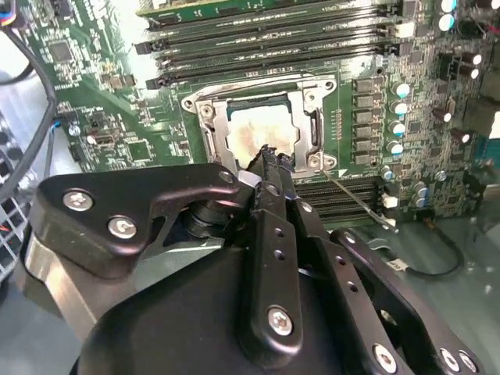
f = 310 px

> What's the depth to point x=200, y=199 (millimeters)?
101 millimetres
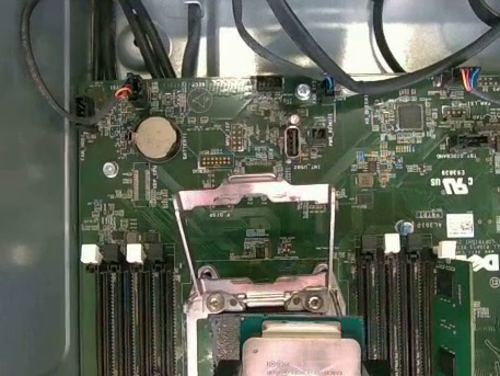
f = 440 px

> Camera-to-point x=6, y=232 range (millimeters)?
166 millimetres
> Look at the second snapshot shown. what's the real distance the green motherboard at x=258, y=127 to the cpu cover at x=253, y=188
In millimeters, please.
30 millimetres
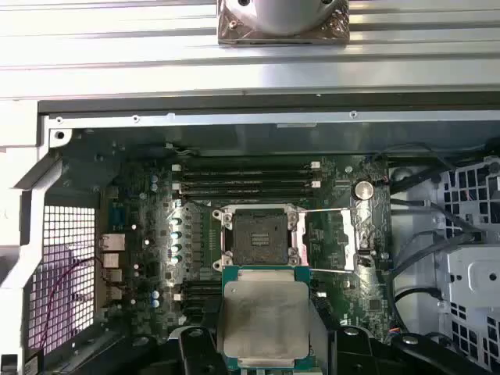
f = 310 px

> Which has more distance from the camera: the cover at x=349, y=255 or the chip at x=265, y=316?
the cover
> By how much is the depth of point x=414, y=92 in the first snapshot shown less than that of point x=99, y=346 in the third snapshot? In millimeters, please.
78 millimetres
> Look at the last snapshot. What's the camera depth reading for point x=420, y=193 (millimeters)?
355 millimetres
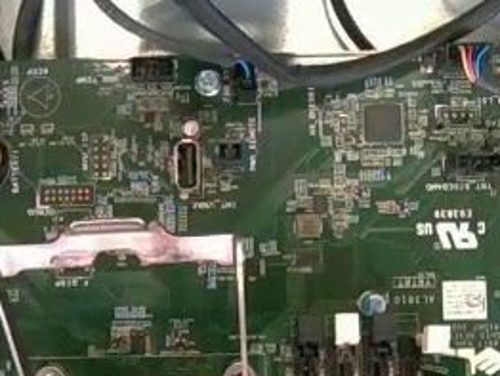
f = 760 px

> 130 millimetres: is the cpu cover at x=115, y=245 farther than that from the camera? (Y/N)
Y
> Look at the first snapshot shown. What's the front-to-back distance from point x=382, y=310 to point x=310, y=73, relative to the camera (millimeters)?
97 millimetres
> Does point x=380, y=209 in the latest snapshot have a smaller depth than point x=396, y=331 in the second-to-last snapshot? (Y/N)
Y
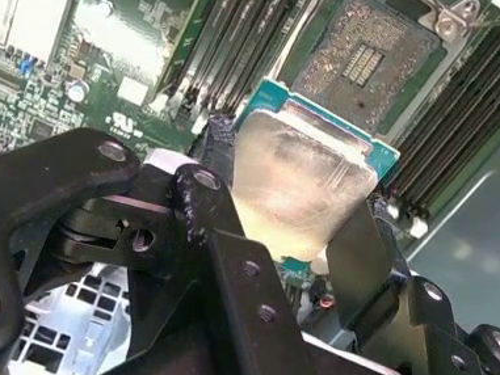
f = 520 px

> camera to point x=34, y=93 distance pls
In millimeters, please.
273 millimetres
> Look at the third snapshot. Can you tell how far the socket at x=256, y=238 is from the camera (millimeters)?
334 millimetres
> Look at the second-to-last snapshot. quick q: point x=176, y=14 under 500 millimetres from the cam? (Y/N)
Y
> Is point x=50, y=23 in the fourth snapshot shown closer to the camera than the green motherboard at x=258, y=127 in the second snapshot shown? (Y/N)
N
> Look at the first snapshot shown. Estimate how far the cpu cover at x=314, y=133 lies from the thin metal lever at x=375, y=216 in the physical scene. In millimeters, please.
81 millimetres
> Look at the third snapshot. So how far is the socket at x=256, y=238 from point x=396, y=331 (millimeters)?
169 millimetres
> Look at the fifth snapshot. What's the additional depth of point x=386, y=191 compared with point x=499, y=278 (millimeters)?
51 millimetres
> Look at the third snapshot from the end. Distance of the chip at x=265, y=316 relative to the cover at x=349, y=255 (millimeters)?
203 millimetres
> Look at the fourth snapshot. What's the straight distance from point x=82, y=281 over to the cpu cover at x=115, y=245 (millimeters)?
15 millimetres
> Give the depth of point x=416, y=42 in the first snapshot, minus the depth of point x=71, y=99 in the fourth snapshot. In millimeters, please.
-43 millimetres
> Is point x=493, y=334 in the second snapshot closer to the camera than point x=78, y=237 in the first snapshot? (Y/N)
N
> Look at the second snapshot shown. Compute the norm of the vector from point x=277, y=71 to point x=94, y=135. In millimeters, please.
97 millimetres
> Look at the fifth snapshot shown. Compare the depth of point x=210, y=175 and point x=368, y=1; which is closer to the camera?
point x=210, y=175
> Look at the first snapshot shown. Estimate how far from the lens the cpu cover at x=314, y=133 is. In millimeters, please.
212 millimetres
